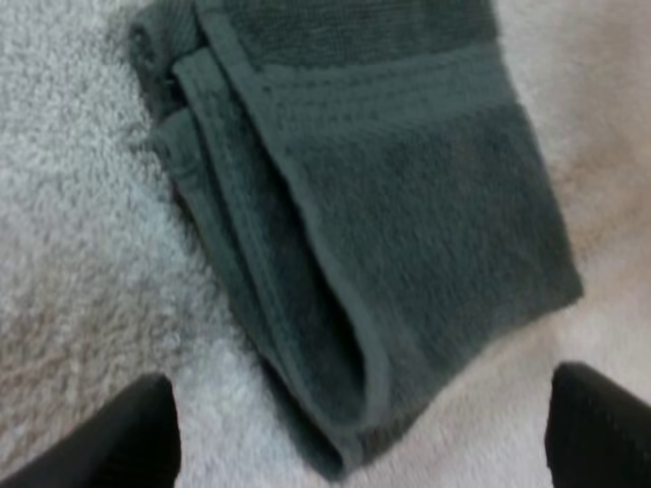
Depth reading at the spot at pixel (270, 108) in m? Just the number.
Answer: 0.181
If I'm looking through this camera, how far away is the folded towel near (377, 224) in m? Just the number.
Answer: 0.197
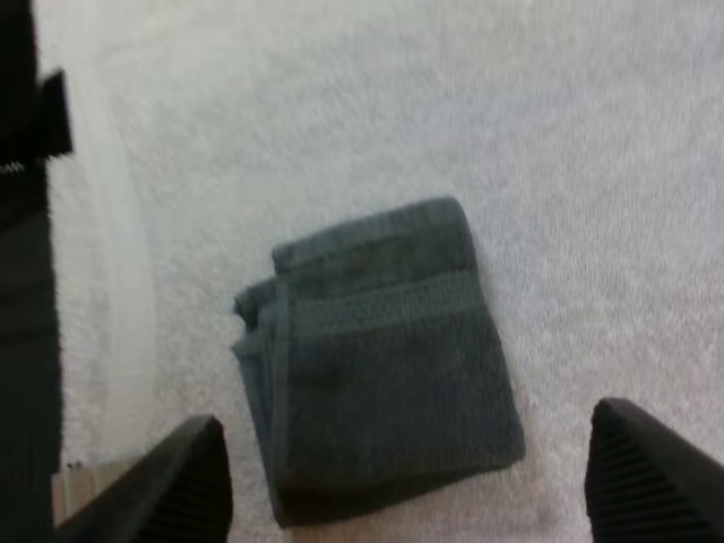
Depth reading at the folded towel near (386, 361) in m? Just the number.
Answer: 0.393
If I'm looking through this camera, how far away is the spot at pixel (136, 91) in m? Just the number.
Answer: 0.503
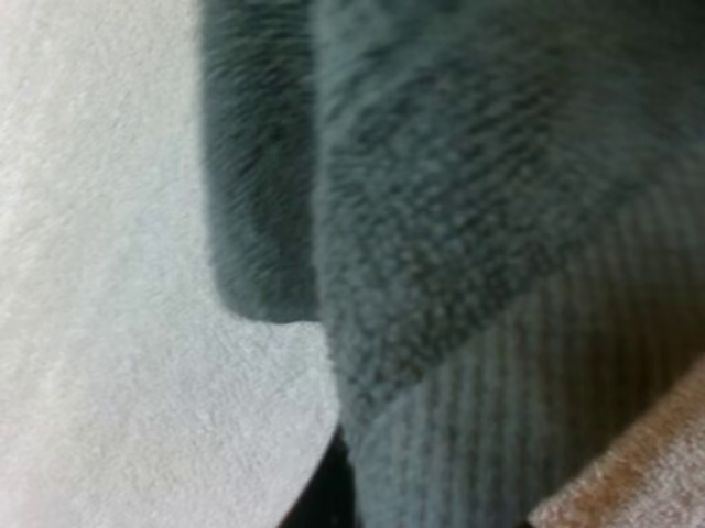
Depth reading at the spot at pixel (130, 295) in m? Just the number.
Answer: 0.344
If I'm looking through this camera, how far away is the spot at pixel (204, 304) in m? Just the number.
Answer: 0.313
